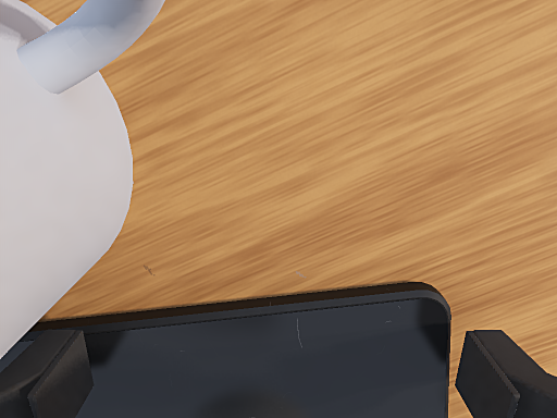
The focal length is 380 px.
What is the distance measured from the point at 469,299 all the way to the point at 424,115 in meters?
0.061

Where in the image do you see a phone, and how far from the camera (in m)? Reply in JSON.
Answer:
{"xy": [271, 357], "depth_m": 0.117}

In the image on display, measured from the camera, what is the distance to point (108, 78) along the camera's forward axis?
0.323 feet

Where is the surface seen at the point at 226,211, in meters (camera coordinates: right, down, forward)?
(-0.015, 0.001, 0.110)

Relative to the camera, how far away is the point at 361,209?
111mm

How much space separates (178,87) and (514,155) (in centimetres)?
9.4

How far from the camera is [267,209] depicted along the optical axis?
0.110 meters

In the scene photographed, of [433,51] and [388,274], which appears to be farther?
[388,274]

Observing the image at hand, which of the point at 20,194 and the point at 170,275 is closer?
the point at 20,194

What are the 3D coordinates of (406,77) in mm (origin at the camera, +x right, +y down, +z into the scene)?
(34, -35, 99)

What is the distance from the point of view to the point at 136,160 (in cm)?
10.5

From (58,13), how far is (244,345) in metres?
0.103

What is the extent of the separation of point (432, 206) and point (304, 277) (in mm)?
44

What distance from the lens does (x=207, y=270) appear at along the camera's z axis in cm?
11.6

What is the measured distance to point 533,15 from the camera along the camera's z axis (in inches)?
3.75

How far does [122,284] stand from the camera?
11.7cm

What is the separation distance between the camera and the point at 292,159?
10.6 cm

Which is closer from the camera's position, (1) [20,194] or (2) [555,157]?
(1) [20,194]
